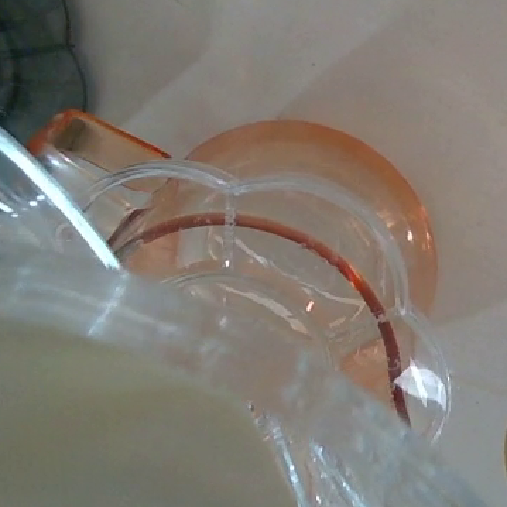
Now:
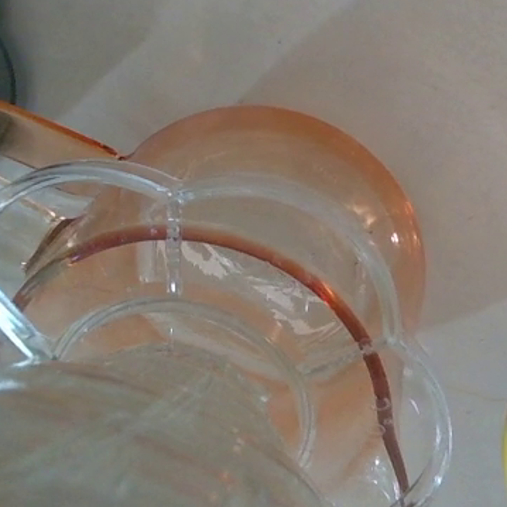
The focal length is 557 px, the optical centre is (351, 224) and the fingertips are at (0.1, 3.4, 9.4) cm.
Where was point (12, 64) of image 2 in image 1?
[84, 80]
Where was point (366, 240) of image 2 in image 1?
[386, 234]
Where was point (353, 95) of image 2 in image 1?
[377, 112]
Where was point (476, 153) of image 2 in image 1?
[485, 164]
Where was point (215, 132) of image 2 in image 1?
[257, 141]
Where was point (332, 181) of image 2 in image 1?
[358, 185]
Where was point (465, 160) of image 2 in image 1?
[475, 171]
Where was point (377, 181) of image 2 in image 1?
[396, 187]
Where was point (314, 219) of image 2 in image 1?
[344, 212]
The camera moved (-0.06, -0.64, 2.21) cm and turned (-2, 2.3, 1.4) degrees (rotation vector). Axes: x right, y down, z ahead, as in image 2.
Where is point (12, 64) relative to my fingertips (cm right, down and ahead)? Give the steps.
Same point in image 1: (84, 80)
Lens distortion: small
Corrected for the turn = (84, 80) rotated by (2, -2.3, -1.4) degrees = (49, 63)
Parallax in x = 49 - 12 = 37 px
Pixels from centre = 49 - 351 = -302 px
Depth = (focal length · move right - pixels from centre · move ahead) / parallax = (557 · (-0.06) - (-302) · 2.21) / 37 = (-33.42 - (-667.42)) / 37 = 634 / 37 = 17.1 cm
Right of the camera ≈ -10.6 cm
Down from the camera ≈ -5.0 cm
From the fingertips = (right, down, depth) - fingertips = (-10.6, -5.0, 17.1) - (0.1, 3.4, 9.4) = (-10.7, -8.4, 7.7) cm
Would the fingertips close on that exact spot? no
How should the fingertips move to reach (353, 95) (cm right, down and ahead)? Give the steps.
Same point in image 1: (377, 112)
Lens distortion: small
Corrected for the turn = (377, 112) rotated by (2, -2.3, -1.4) degrees = (352, 91)
Parallax in y = 91 - 95 = -4 px, too small to triangulate
Depth by eye ≈ 17.3 cm
Right of the camera = (x - centre x) · depth / focal length = (353 - 351) · 17.3 / 557 = 0.1 cm
Down from the camera = (y - centre y) · depth / focal length = (95 - 224) · 17.3 / 557 = -4.0 cm
From the fingertips = (right, down, depth) - fingertips = (0.1, -4.0, 17.3) - (0.1, 3.4, 9.4) = (0.0, -7.4, 7.9) cm
Would the fingertips close on that exact spot? no
